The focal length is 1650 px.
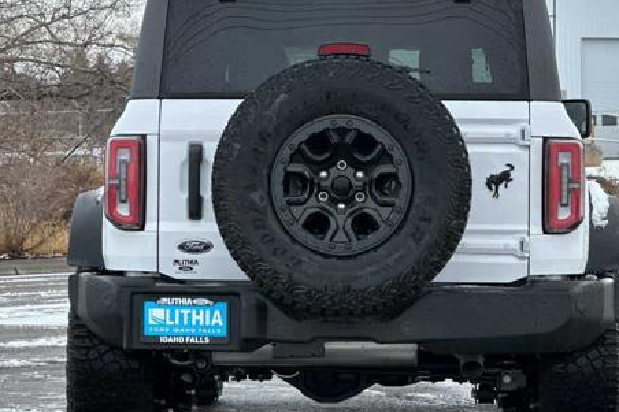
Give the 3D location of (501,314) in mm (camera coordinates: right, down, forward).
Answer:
(718, 404, 6140)

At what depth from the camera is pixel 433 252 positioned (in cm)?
589

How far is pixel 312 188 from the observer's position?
234 inches

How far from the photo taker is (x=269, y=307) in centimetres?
610

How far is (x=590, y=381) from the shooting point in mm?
6539

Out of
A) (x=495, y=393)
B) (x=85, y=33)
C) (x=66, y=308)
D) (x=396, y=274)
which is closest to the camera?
(x=396, y=274)

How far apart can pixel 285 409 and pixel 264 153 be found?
330 centimetres

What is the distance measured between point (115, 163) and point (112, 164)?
0.01 metres

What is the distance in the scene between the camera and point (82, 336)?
263 inches

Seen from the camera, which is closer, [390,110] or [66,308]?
[390,110]

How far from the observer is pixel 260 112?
5956mm

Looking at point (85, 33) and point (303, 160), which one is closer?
point (303, 160)

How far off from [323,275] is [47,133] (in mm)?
17557

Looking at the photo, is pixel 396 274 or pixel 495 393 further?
pixel 495 393

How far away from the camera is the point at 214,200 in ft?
19.8

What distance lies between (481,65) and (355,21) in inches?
21.3

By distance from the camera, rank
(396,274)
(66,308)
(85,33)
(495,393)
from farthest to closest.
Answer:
(85,33) → (66,308) → (495,393) → (396,274)

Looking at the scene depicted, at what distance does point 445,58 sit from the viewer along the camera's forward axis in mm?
6565

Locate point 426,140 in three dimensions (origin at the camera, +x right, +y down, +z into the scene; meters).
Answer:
(0.42, -0.24, 5.91)

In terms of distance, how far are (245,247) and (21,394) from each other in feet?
12.7

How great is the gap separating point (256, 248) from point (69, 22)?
18.2 metres

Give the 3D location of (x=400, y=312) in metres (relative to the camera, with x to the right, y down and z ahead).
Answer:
(0.34, 0.39, 6.06)

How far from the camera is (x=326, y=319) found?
6.05m
